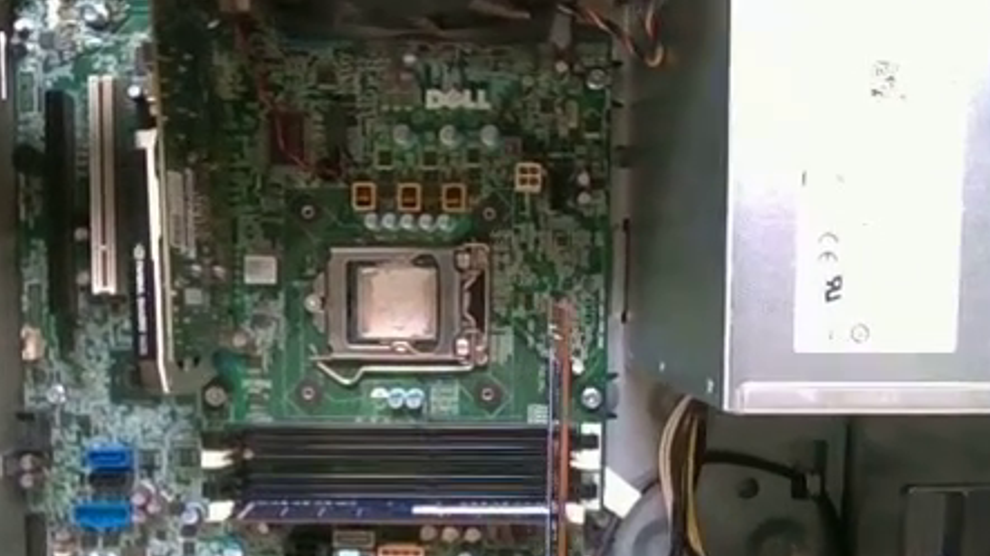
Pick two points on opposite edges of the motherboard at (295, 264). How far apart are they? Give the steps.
Actual span ≈ 24.4 cm
Endpoints: (22, 260), (609, 269)
Span in pixels = √((609 - 22)² + (269 - 260)²) = 587 px
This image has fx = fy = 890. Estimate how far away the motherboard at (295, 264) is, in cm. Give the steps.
Distance from the camera = focal length × actual span / span in pixels = 890 × 24.4 / 587 = 37.0 cm
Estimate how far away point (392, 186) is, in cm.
36.5
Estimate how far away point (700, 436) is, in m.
0.370
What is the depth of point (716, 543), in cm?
38.8
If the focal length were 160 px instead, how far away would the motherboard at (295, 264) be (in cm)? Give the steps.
Distance from the camera = focal length × actual span / span in pixels = 160 × 24.4 / 587 = 6.7 cm
